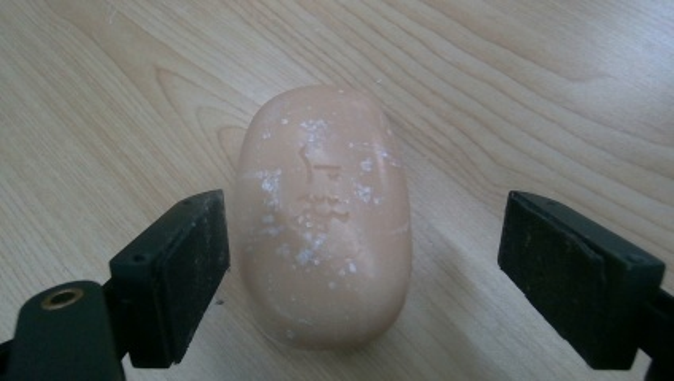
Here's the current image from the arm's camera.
The image puts the spot at 652,235 at a depth of one hundred twenty-three millimetres.
The spot at 585,351 lies at roughly sixty-nine millimetres from the camera.
The depth of the spot at 278,86 is one hundred fifty-one millimetres.
The depth offset of the spot at 215,86 relative to the spot at 447,326 is thirty-seven millimetres.
The image puts the spot at 434,230 at a depth of one hundred twenty-seven millimetres.
Measured from the camera, the spot at 468,156 is one hundred thirty-six millimetres away.
